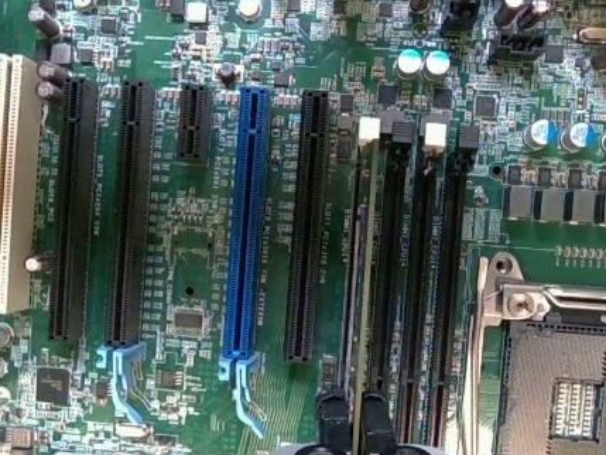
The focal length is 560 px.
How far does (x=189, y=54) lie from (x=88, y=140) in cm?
4.6

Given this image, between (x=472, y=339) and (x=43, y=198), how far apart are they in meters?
0.16

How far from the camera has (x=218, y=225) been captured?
0.642 feet

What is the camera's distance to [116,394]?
0.18 meters

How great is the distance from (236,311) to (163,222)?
42 mm

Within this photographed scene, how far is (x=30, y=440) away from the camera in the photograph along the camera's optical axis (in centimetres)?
19.6

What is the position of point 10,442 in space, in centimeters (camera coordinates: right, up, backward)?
(-10.6, -7.8, -19.6)

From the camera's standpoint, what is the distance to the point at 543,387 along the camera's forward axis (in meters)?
0.18

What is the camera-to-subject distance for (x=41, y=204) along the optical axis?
198mm

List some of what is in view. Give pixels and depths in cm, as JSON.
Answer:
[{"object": "empty socket", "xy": [577, 404], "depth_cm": 18.5}, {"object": "ram", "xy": [362, 263], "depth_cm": 18.9}, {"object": "white latch", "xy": [367, 129], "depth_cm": 17.5}]

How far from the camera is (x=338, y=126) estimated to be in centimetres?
19.4

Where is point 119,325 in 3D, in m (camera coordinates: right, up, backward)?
(-0.062, -0.033, -0.188)

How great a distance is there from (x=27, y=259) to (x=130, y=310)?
39mm

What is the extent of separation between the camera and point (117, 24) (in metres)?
0.20

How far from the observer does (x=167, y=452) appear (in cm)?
19.4
